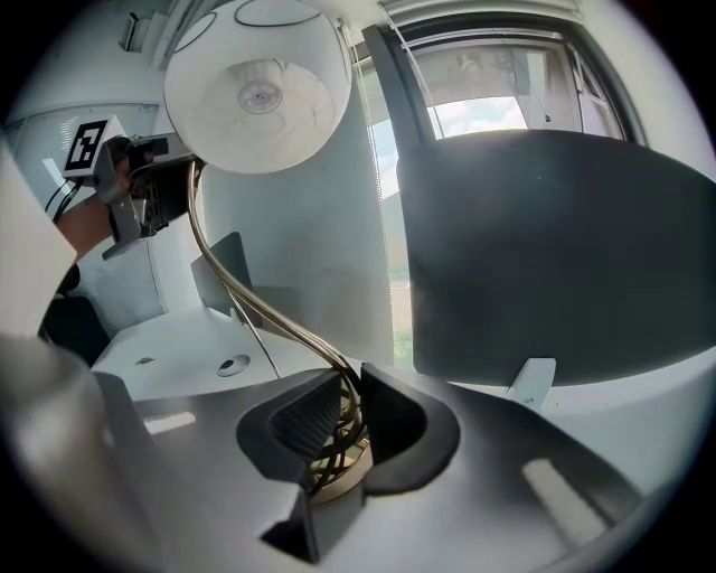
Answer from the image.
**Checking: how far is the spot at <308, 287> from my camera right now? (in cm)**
Somewhere near 49.5 centimetres.

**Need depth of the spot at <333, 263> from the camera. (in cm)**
It's about 42.7 centimetres away.

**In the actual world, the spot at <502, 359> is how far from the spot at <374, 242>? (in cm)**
The distance is about 30.3 centimetres.

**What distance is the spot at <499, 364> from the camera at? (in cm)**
The spot at <499, 364> sits about 12.4 centimetres away.

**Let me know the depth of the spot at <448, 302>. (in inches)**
Around 5.3 inches.

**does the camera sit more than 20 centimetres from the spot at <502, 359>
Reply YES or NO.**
NO

